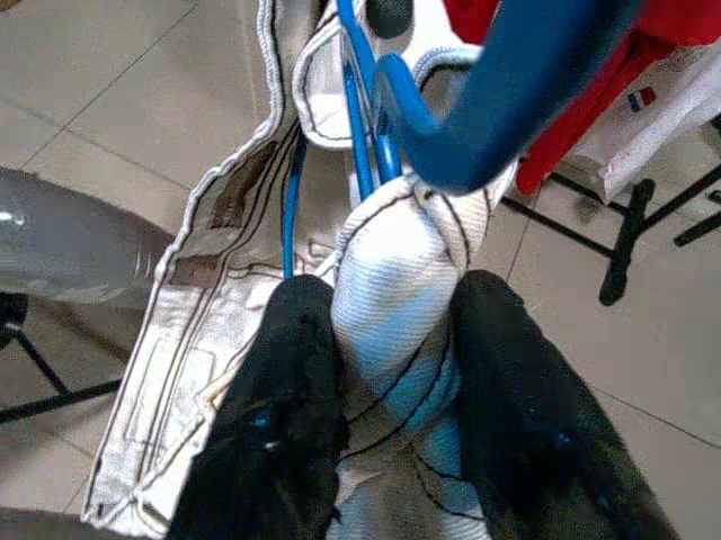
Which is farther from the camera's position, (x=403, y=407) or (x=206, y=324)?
(x=206, y=324)

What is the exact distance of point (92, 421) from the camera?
0.850m

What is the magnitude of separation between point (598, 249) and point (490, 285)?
107.4 cm

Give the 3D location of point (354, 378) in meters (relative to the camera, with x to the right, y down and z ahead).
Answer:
(-0.001, 0.019, 0.074)

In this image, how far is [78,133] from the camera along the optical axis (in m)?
1.062

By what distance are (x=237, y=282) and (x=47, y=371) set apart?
2.575 feet

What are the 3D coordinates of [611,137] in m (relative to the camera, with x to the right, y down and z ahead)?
(0.459, -0.231, 0.830)

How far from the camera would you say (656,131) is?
739 millimetres

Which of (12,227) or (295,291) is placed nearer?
(295,291)

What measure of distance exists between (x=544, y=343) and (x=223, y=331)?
0.125m

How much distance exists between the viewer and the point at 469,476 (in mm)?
71

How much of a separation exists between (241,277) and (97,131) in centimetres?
111.8

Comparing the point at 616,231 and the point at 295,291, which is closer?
the point at 295,291

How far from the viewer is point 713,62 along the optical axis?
0.632 meters

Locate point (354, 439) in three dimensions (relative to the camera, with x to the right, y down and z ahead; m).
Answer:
(-0.001, 0.032, 0.080)

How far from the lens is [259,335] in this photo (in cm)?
6.9

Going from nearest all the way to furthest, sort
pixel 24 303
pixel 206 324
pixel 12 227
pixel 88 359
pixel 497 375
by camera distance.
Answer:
pixel 497 375, pixel 206 324, pixel 12 227, pixel 24 303, pixel 88 359

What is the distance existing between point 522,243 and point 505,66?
3.359 ft

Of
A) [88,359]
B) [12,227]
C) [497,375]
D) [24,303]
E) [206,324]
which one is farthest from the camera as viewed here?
[88,359]

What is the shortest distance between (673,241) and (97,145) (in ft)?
4.510

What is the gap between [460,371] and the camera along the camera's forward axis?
0.074 m

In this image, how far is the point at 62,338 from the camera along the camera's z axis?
0.889 metres

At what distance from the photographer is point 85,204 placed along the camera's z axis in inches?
15.25
